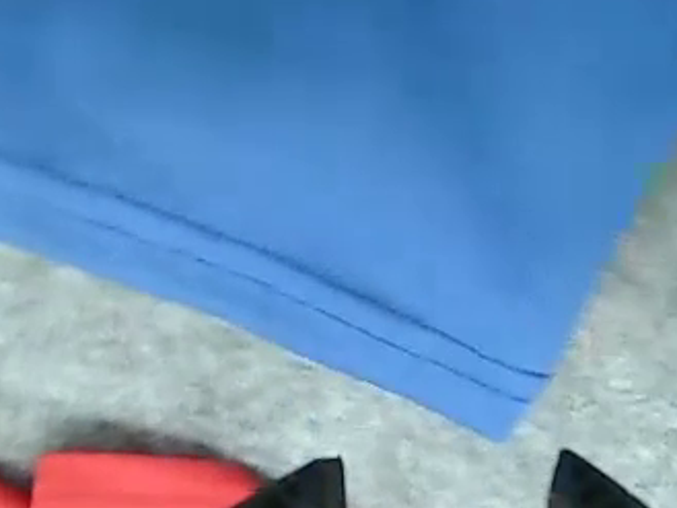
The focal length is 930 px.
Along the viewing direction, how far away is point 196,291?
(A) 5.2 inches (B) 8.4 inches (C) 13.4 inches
B
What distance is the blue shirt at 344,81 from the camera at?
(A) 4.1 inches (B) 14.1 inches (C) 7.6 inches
C
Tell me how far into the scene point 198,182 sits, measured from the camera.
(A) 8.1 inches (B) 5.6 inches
A
